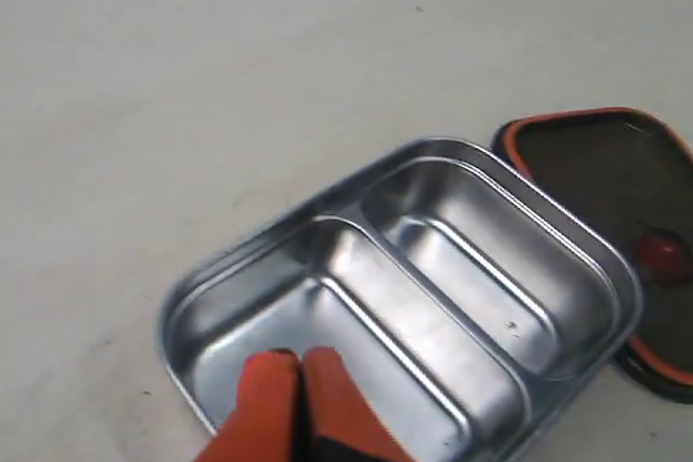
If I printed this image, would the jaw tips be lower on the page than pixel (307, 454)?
no
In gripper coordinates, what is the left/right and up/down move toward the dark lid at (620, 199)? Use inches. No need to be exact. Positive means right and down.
(+9, +2)
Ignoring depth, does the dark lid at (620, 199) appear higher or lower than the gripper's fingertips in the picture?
higher
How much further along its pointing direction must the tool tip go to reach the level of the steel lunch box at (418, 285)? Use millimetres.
180
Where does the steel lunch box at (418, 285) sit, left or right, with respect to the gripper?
right
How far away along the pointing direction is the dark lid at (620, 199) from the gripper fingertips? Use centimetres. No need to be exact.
31
